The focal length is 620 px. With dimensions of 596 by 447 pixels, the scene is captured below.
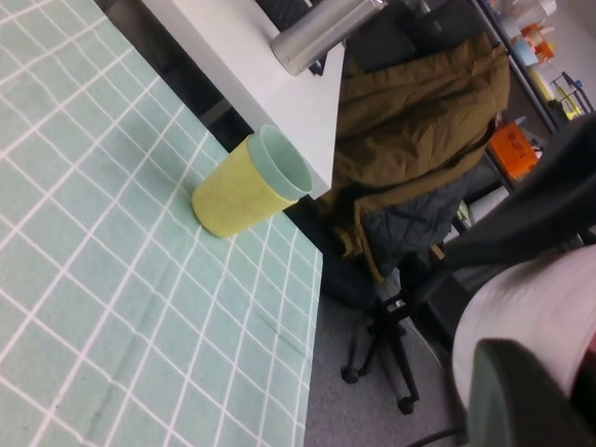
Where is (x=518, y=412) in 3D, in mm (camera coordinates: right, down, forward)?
(31, 27, 89)

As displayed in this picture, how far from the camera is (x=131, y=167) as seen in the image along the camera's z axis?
1.784ft

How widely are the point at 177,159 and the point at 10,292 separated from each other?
279 millimetres

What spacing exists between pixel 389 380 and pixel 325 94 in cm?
155.0

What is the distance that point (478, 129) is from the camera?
5.813 feet

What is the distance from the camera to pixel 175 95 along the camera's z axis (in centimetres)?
69.6

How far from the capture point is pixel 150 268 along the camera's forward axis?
48.7cm

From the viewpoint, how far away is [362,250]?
166.9cm

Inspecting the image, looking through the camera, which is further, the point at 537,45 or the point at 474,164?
the point at 537,45

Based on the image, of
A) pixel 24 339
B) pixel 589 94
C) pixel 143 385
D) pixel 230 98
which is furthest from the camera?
pixel 589 94

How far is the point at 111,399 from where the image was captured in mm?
384

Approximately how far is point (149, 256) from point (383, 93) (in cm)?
135.8

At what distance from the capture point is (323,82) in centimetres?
130.6

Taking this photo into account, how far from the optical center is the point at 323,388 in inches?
80.45

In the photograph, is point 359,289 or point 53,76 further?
point 359,289

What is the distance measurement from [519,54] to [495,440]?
8.365 ft

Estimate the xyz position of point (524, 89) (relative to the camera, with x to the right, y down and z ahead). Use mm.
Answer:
(882, -522, 2463)
